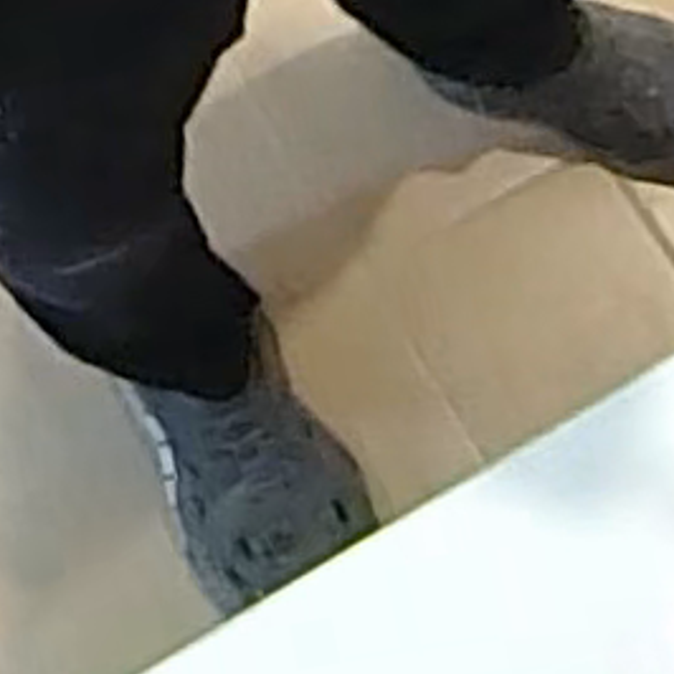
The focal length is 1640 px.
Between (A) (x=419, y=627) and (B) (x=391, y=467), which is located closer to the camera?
(A) (x=419, y=627)

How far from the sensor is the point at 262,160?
122.2cm

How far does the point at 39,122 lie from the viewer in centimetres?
55.8

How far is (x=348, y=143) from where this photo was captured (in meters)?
1.24

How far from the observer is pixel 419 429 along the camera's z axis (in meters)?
1.20

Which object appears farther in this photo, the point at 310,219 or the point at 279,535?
the point at 310,219

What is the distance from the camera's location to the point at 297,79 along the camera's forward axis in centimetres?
123.6

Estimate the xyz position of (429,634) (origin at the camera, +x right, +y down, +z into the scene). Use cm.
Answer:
(2.2, 7.0, 39.6)

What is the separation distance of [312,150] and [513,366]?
0.721ft

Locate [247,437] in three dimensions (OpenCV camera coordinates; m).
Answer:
(-0.060, 0.066, 1.113)

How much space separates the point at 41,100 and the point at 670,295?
2.451 ft

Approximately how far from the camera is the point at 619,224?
122.3cm

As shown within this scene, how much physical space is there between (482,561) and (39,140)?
0.836ft

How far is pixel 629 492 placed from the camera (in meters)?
0.38

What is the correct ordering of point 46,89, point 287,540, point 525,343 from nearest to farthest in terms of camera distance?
1. point 46,89
2. point 287,540
3. point 525,343

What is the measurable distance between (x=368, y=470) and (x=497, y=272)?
17.6cm

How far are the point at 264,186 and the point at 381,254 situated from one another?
0.331ft

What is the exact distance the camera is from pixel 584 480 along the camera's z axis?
0.39 m

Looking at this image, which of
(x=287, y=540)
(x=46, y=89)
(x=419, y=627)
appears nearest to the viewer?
(x=419, y=627)

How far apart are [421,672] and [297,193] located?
85.3 cm

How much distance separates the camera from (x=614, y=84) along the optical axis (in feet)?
3.94

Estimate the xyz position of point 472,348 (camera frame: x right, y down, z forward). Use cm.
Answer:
(10.0, 0.8, 121.2)

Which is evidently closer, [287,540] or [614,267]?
[287,540]
